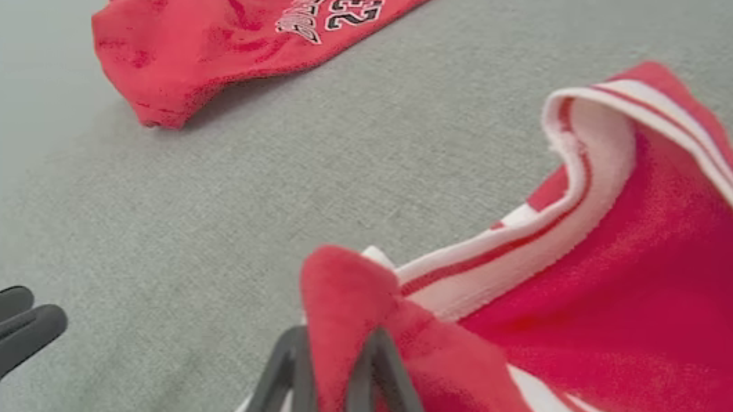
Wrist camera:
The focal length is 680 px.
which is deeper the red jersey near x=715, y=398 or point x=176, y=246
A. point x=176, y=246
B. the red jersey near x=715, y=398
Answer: A. point x=176, y=246
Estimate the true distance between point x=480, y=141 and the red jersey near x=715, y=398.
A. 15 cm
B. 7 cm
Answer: A. 15 cm
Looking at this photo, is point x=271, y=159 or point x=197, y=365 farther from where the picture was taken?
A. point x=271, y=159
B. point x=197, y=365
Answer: A. point x=271, y=159
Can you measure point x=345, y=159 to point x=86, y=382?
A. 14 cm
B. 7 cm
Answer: A. 14 cm
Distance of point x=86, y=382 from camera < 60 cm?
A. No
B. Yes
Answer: B. Yes
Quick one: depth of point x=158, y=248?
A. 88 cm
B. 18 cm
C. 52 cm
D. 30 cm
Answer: D. 30 cm
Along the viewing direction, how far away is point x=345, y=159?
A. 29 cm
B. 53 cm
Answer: A. 29 cm
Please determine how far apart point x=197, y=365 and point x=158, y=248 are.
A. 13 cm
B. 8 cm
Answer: B. 8 cm
